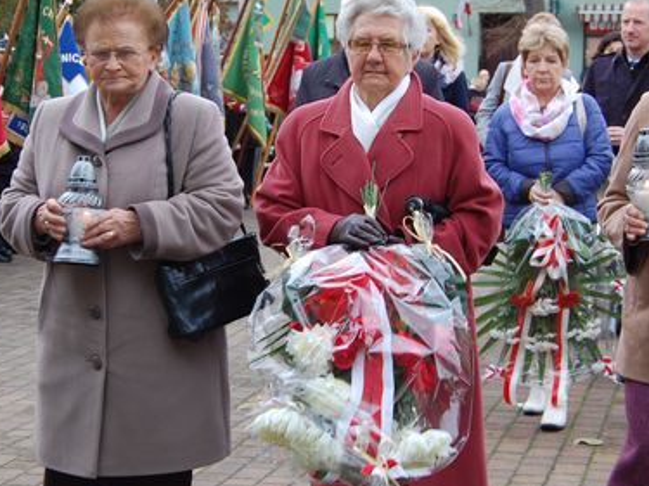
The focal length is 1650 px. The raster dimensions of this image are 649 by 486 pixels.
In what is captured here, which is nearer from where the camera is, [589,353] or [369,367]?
[369,367]

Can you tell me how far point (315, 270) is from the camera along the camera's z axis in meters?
4.63

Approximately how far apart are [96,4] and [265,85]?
1562 cm

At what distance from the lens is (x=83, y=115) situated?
5.06 metres

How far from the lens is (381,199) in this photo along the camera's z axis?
198 inches

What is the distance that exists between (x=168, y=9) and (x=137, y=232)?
13.7m

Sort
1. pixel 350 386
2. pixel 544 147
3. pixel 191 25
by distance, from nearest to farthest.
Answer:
1. pixel 350 386
2. pixel 544 147
3. pixel 191 25

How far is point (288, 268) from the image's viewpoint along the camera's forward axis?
4.72 m

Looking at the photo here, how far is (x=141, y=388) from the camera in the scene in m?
4.88

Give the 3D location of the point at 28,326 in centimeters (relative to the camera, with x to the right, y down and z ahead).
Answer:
(-212, 59, 1174)

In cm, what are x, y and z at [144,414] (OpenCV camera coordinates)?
(-53, 51, 486)

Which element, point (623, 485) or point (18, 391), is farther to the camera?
point (18, 391)

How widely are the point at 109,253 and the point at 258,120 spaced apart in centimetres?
1389

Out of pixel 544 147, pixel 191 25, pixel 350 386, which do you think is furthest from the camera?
pixel 191 25

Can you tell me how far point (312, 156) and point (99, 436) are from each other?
108cm

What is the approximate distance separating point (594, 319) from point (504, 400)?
2.64ft

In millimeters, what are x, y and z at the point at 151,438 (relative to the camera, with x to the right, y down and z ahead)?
(-512, 578, 4864)

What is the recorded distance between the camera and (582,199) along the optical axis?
8.27 metres

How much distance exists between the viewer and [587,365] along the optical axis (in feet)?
27.5

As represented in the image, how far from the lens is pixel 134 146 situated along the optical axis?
16.4 ft

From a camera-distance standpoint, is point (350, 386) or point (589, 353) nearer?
point (350, 386)

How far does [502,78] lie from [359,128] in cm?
445

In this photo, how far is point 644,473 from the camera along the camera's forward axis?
4813mm
